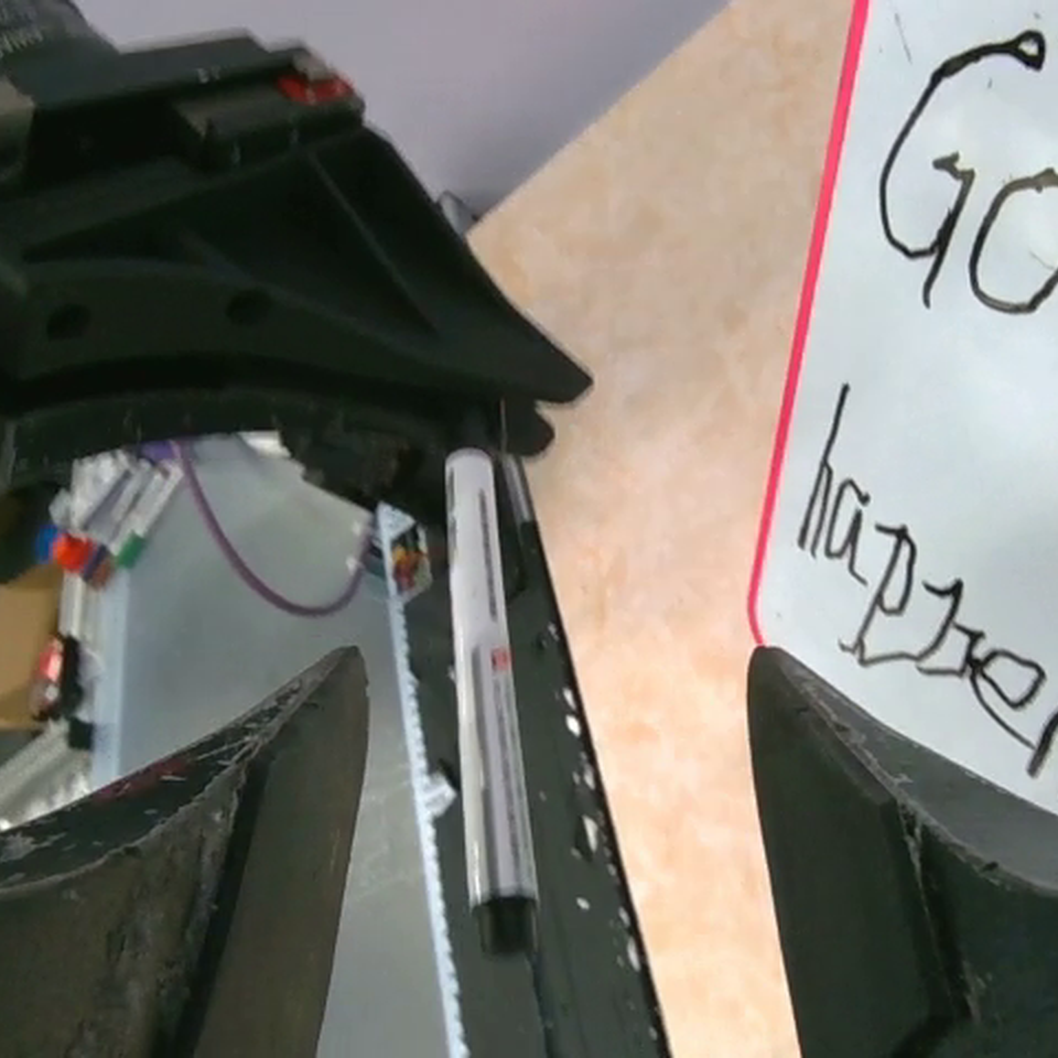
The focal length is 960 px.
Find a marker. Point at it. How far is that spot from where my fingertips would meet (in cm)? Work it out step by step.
Where the fingertips would meet: at (561, 667), depth ≈ 14.9 cm
Marker: at (499, 843), depth ≈ 15.5 cm
Forward = object depth - fingertip depth = 15.5 - 14.9 = 0.6 cm
Right of the fingertips ≈ -1.0 cm
Down from the fingertips ≈ 3.0 cm
Straight-line distance = sqrt(forward^2 + right^2 + down^2) = sqrt(0.6^2 + (-1.0)^2 + 3.0^2) = 3.2 cm
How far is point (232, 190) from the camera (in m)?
0.18
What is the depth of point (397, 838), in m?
0.59
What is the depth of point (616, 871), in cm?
49.0
